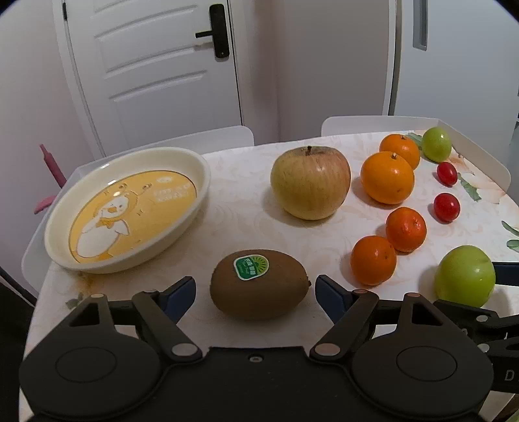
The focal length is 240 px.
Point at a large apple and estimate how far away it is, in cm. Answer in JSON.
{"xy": [310, 179], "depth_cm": 18.3}
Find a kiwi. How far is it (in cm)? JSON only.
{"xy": [256, 283], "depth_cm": 13.9}
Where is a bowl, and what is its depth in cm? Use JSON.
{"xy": [134, 205], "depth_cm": 25.1}
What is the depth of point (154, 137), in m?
1.09
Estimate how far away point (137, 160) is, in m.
0.29
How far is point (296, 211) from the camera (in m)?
0.20
